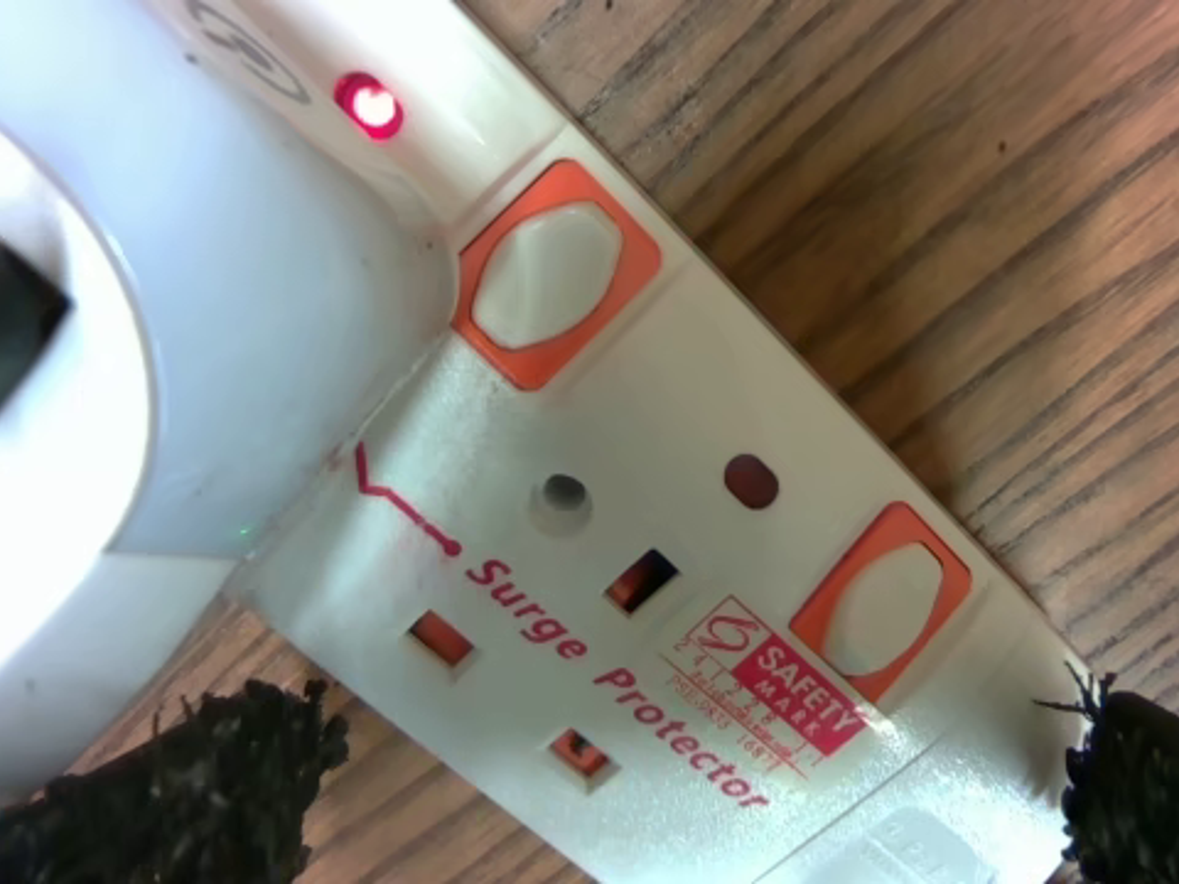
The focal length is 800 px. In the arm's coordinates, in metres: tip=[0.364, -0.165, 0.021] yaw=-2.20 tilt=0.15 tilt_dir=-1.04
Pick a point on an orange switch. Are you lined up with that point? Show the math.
Orange switch: pixel (878, 610)
Where the gripper would land: (703, 727)
Gap right in the picture ≈ 0.021 m
Gap up in the picture ≈ 0.014 m
Picture right, in the arm's axes = (cos(yaw), sin(yaw)) = (cos(-2.20), sin(-2.20)) = (-0.589, -0.808)
Picture up, in the arm's axes = (-sin(yaw), cos(yaw)) = (0.808, -0.589)
Move = gap right · picture right + gap up · picture up = 0.021 · (-0.589, -0.808) + 0.014 · (0.808, -0.589) = (-0.001, -0.025) m
Goal = tip + move = (0.364, -0.165) + (-0.001, -0.025) = (0.363, -0.190) m
Length of the move = √((-0.001)² + (-0.025)²) = 0.025 m
Lined up (within 0.02 m)? 0.025 ≥ 0.02, so no
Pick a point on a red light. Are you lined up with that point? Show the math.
Red light: pixel (364, 99)
Where the gripper would land: (703, 727)
Gap right in the picture ≈ -0.032 m
Gap up in the picture ≈ 0.069 m
Picture right, in the arm's axes = (cos(yaw), sin(yaw)) = (cos(-2.20), sin(-2.20)) = (-0.589, -0.808)
Picture up, in the arm's axes = (-sin(yaw), cos(yaw)) = (0.808, -0.589)
Move = gap right · picture right + gap up · picture up = -0.032 · (-0.589, -0.808) + 0.069 · (0.808, -0.589) = (0.075, -0.015) m
Goal = tip + move = (0.364, -0.165) + (0.075, -0.015) = (0.439, -0.180) m
Length of the move = √(0.075² + (-0.015)²) = 0.076 m
Lined up (within 0.02 m)? 0.076 ≥ 0.02, so no
